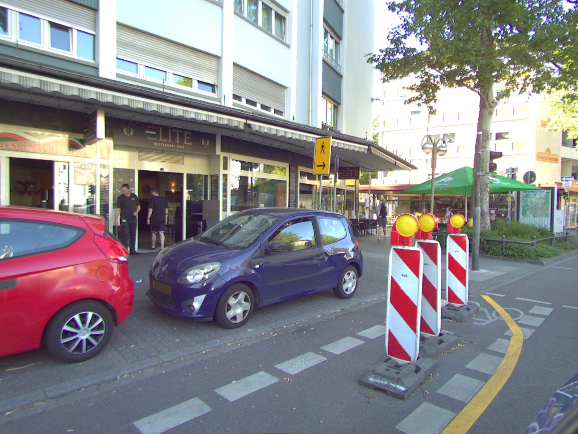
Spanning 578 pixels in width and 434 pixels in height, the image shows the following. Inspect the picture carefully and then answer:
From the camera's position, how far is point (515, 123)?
3007cm

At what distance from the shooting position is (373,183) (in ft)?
110

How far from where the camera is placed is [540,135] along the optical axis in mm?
29645

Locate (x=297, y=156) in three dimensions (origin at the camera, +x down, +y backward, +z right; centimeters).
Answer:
(-237, -1450, 34)

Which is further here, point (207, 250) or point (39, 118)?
point (39, 118)

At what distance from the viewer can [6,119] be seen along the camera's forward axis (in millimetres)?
7412

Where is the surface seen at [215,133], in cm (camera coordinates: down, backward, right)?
(-244, -1083, -225)

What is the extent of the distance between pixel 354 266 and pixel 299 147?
805 centimetres

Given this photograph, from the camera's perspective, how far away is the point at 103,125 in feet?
28.7

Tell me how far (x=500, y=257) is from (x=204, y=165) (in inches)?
379

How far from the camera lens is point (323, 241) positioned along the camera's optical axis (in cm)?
573

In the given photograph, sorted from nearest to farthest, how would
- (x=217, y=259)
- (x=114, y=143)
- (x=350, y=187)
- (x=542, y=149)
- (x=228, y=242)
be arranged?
(x=217, y=259) → (x=228, y=242) → (x=114, y=143) → (x=350, y=187) → (x=542, y=149)

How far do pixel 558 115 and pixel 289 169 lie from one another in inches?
976

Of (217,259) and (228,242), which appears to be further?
(228,242)

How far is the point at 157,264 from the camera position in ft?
15.9

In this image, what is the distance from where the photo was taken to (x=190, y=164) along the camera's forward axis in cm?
1117

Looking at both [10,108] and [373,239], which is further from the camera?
[373,239]

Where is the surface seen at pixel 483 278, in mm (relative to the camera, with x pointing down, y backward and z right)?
(1282, -7941, 4228)

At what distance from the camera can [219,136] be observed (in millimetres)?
10963

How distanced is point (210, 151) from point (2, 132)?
4997mm

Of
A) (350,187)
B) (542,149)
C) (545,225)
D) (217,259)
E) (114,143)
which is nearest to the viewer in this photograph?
(217,259)

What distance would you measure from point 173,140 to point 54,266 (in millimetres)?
7216

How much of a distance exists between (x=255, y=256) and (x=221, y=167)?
6.88 metres
